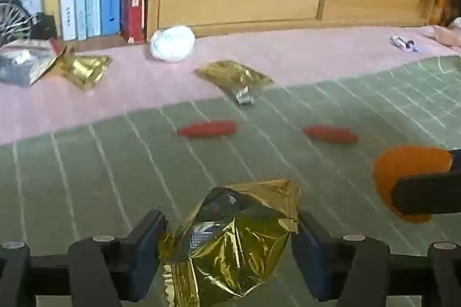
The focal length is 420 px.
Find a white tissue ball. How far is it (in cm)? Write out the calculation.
Pixel: (173, 43)
Endpoints: (149, 49), (195, 40)
Size in the image = sqrt((195 - 149)**2 + (49 - 40)**2) = 47 px
Real size ~ 4.7 cm
Distance = focal length * real size / size in the image = 420 * 4.7 / 47 = 42.0 cm
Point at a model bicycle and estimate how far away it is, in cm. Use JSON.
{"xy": [0, 27], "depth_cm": 36.8}
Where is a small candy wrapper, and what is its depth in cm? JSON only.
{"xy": [404, 43], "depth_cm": 53.4}
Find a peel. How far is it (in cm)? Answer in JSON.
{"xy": [401, 159], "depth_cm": 20.1}
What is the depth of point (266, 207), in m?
0.142
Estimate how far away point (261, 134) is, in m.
0.319
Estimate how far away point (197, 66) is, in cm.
40.7
